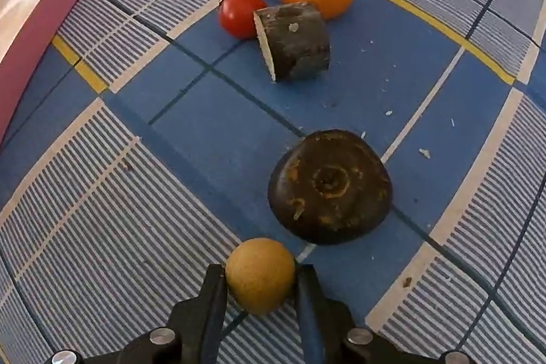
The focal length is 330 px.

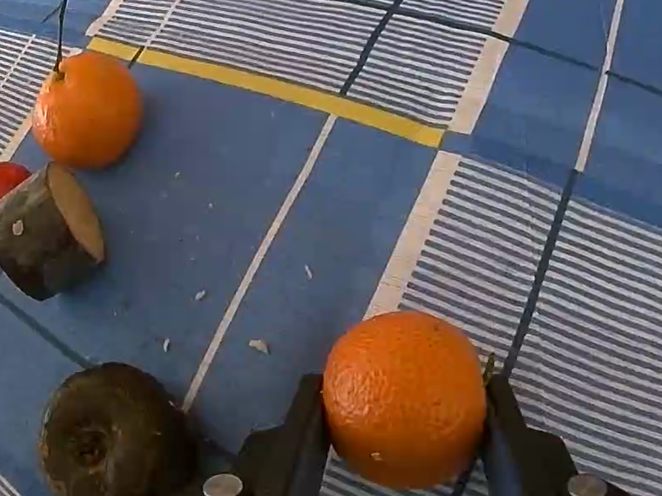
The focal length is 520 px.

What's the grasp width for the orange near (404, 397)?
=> 0.033 meters
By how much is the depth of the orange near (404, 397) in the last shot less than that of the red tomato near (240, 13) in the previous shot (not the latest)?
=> 0.047 meters
